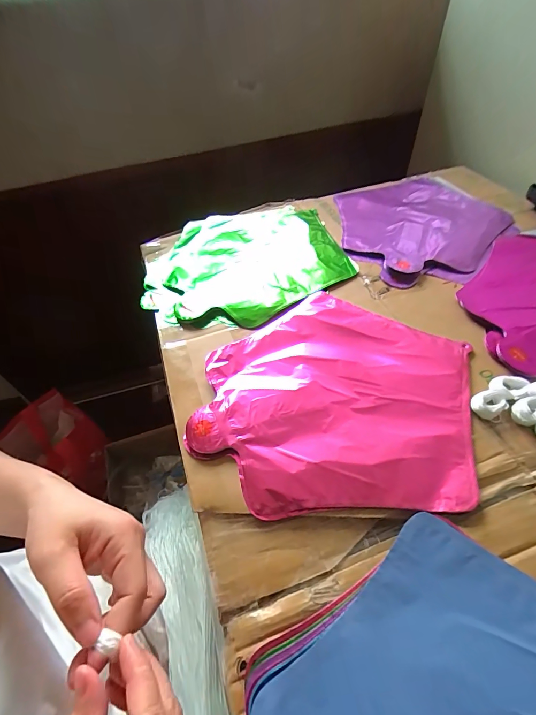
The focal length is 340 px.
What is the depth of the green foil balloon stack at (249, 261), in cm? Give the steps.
Endpoints: (141, 296), (358, 269)
True size ≈ 29.1 cm
Apparent size = sqrt((358 - 141)^2 + (296 - 269)^2) = 219 px
Depth = focal length * true size / apparent size = 340 * 29.1 / 219 = 45.2 cm
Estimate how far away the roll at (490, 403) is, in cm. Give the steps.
Endpoints: (470, 405), (510, 405)
True size ≈ 3.4 cm
Apparent size = 510 - 470 = 40 px
Depth = focal length * true size / apparent size = 340 * 3.4 / 40 = 28.9 cm
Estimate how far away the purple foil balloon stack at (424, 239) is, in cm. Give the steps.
Endpoints: (341, 239), (514, 222)
True size ≈ 24.6 cm
Apparent size = sqrt((514 - 341)^2 + (239 - 222)^2) = 174 px
Depth = focal length * true size / apparent size = 340 * 24.6 / 174 = 48.1 cm
